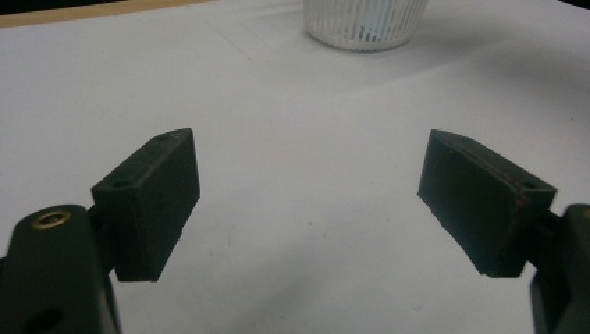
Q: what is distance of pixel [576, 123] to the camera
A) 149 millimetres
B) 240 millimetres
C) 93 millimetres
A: B
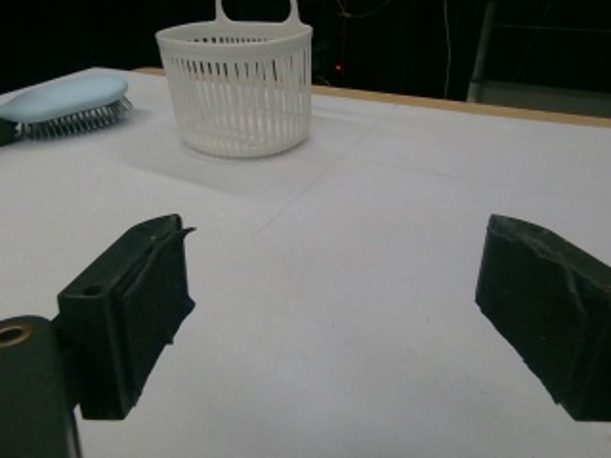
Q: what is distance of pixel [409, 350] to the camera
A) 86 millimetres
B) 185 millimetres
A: B
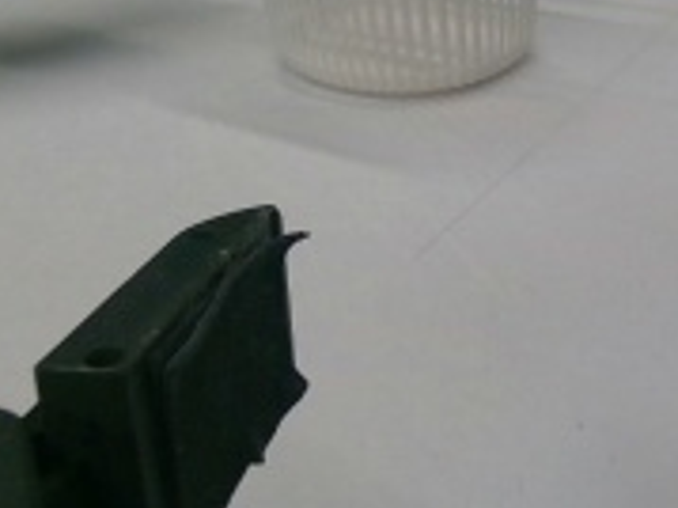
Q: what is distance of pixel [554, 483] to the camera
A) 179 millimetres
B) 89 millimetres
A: A
